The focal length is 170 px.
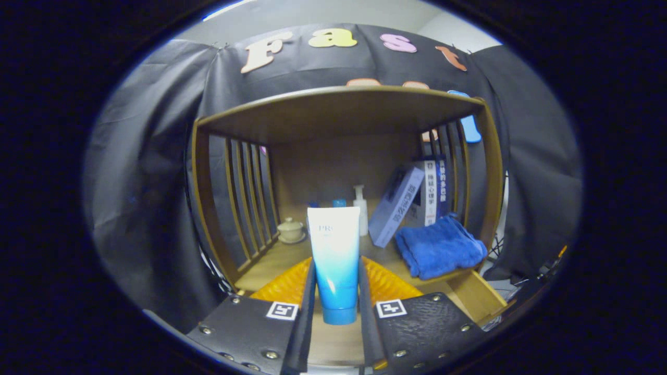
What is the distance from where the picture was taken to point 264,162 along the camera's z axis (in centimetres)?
54.3

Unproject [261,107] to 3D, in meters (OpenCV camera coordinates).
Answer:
(-0.122, -0.163, 0.224)

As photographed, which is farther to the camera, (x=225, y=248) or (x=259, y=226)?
(x=259, y=226)

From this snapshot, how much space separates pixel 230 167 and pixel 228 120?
0.13 metres

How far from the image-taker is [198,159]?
0.22 m

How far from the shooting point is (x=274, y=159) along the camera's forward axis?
0.56 metres

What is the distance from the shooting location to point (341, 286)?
0.360 feet

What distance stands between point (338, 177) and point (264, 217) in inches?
11.32

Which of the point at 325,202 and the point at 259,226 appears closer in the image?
the point at 259,226

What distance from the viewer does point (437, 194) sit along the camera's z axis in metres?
0.40

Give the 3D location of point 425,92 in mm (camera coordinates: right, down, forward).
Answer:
(145, -189, 200)

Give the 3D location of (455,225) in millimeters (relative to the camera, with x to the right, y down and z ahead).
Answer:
(282, 85, 328)

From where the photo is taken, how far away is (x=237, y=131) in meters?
0.31

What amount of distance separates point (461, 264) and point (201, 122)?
571mm

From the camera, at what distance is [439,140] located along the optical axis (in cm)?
40.5

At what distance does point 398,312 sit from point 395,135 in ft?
1.98

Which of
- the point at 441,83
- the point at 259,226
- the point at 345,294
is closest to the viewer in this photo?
the point at 345,294

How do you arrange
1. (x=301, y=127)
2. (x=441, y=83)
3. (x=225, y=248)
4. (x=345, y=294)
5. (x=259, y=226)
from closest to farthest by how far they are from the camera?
(x=345, y=294)
(x=225, y=248)
(x=301, y=127)
(x=259, y=226)
(x=441, y=83)

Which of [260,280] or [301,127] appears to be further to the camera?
[301,127]

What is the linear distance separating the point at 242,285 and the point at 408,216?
53.6 centimetres

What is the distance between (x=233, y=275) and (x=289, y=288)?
0.30m

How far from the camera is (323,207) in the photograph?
59.3 centimetres

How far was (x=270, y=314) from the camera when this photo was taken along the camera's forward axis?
0.05 meters
